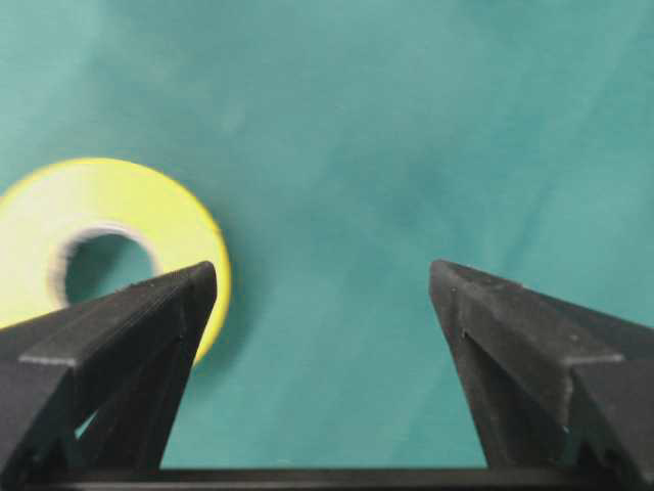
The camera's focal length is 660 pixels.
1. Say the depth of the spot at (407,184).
The camera is 24.7 centimetres from the spot at (407,184).
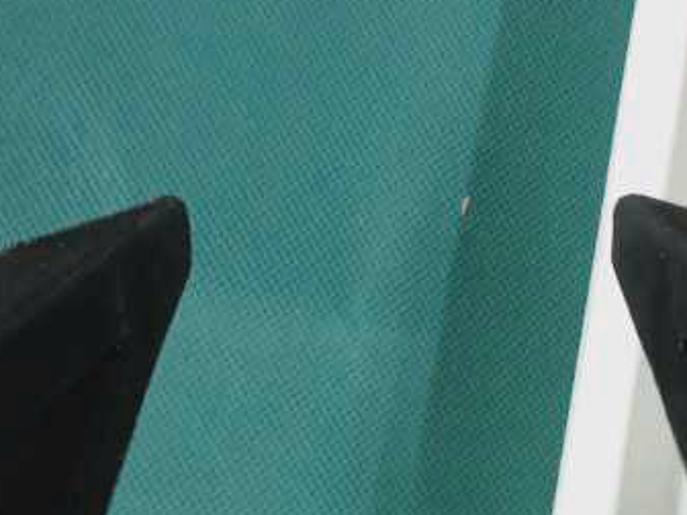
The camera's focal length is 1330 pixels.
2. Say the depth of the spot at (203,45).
The camera is 24.6 centimetres from the spot at (203,45).
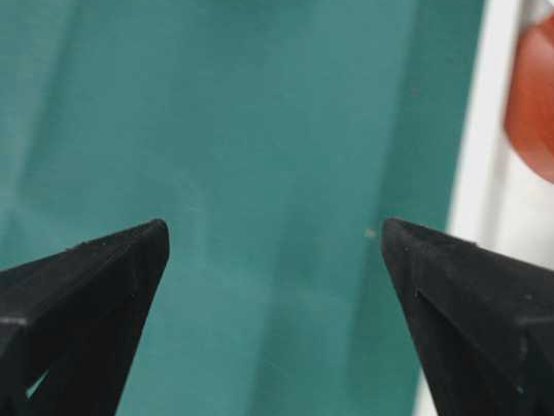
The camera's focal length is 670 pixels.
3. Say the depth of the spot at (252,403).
The camera is 23.9 centimetres from the spot at (252,403).
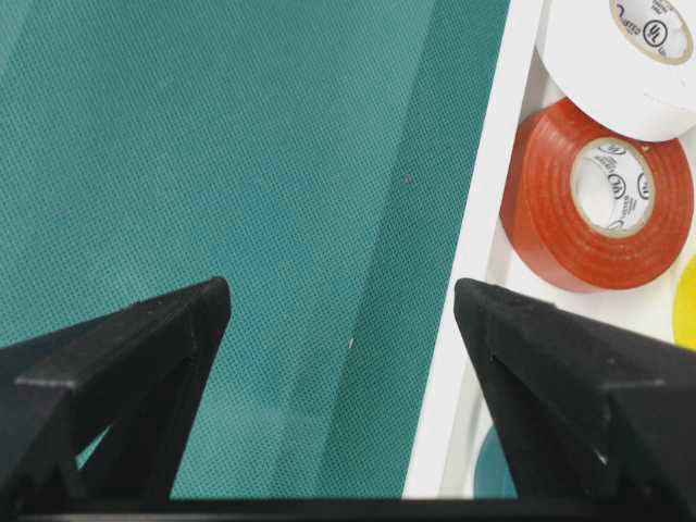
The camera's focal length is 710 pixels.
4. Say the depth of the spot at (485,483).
The camera is 23.6 centimetres from the spot at (485,483).
